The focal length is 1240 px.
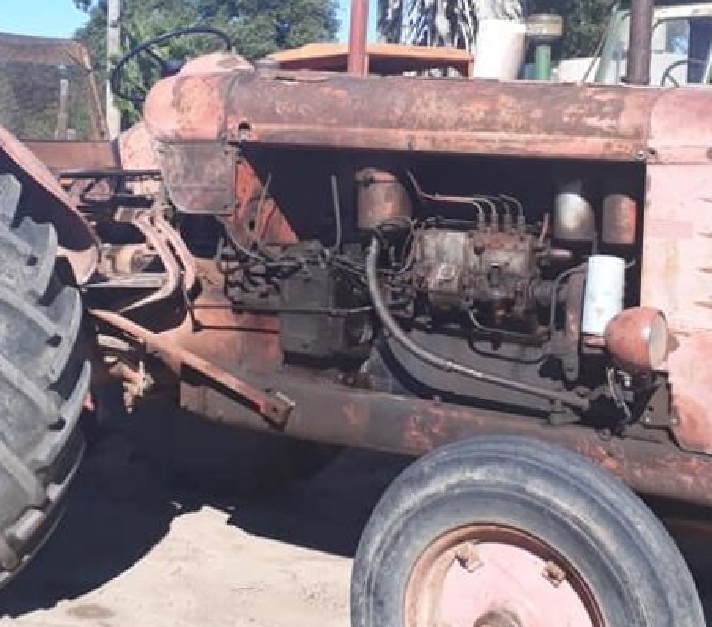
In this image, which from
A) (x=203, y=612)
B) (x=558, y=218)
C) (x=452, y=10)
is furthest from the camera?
(x=452, y=10)

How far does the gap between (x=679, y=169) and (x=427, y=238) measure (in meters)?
0.78

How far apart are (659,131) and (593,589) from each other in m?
1.05

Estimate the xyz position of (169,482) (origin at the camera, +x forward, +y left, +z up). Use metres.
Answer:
(4.87, 0.73, -0.66)

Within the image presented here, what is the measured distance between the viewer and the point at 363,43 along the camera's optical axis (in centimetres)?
371

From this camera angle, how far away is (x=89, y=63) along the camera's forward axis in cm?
584

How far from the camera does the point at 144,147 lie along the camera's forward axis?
185 inches

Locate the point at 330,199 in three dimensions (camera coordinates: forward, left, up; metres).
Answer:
(3.70, 0.08, 0.34)

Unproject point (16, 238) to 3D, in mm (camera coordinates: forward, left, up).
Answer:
(3224, 892, 197)

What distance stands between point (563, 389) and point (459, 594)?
0.61 m

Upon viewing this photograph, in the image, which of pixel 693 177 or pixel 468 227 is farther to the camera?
pixel 468 227

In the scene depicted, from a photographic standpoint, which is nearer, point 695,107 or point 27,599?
point 695,107

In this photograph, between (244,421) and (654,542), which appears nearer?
(654,542)

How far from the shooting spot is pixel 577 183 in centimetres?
311

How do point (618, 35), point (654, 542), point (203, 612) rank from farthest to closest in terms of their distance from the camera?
point (618, 35) → point (203, 612) → point (654, 542)

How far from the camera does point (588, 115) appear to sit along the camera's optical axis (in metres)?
3.00

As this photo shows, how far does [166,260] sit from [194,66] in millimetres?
615

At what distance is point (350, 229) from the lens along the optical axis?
3.62 meters

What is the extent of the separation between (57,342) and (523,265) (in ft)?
4.03

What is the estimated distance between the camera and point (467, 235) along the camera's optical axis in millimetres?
3331

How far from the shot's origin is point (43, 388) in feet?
10.3

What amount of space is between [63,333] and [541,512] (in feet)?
4.26

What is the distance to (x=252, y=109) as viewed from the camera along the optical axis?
11.7 feet
